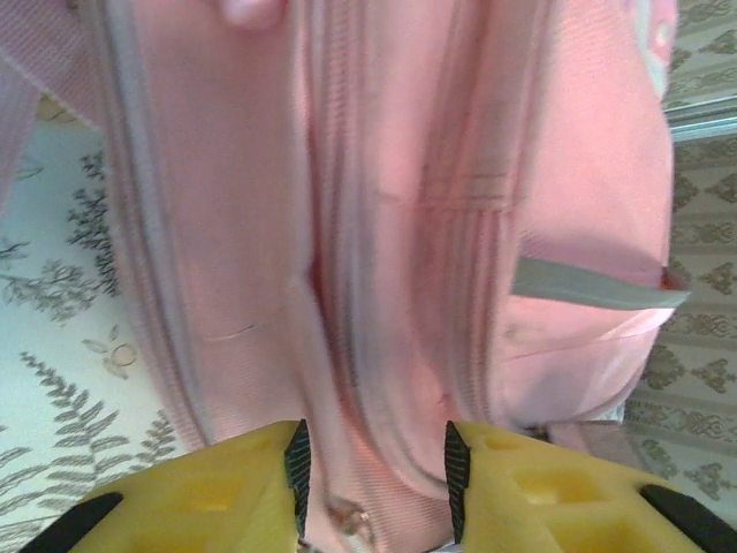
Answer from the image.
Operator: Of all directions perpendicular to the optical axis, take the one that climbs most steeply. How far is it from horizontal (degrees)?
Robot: 42
